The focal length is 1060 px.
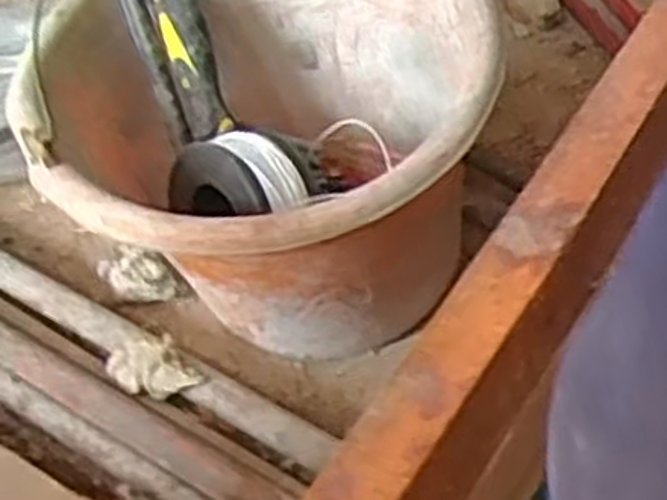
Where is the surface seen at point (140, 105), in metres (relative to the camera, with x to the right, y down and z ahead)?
(-0.107, -0.081, 0.628)

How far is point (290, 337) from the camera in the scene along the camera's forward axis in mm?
586

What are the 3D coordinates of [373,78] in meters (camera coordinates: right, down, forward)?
(0.026, -0.105, 0.660)

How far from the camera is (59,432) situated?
594 millimetres

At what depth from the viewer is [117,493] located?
0.58m

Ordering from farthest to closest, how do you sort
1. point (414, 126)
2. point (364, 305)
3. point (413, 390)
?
point (414, 126) > point (364, 305) > point (413, 390)

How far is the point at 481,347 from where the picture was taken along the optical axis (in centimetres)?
42.7

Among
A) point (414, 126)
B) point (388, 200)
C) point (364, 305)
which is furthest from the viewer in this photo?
point (414, 126)

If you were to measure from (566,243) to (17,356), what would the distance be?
31.1 cm

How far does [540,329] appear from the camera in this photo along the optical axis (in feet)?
1.50

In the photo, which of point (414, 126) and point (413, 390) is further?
point (414, 126)

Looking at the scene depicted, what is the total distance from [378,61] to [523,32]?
0.638 feet

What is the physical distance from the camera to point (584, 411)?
16.1 cm

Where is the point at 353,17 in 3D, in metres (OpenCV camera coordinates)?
(0.013, -0.137, 0.636)

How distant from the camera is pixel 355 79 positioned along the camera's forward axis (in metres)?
0.67

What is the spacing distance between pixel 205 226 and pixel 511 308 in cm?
13.5

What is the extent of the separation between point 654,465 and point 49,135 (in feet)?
1.39

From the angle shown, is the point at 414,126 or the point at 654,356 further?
the point at 414,126

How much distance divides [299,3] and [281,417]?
24.7 centimetres

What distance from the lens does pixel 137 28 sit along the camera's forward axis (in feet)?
1.99

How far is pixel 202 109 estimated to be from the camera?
60.2 cm

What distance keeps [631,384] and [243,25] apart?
53.1 centimetres

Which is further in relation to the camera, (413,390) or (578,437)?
(413,390)
